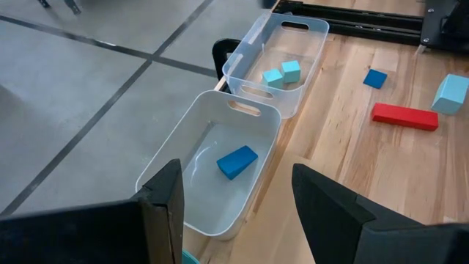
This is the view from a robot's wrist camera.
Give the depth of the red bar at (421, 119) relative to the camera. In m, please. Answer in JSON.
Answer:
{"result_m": 0.368}
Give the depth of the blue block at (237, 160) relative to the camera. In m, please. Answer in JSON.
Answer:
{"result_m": 0.372}
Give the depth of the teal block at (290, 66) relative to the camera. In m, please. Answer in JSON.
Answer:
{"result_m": 0.453}
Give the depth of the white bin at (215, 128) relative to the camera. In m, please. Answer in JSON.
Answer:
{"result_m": 0.428}
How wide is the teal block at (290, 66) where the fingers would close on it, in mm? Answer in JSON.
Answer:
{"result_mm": 34}
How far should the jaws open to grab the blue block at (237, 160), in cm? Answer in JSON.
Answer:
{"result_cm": 3.1}
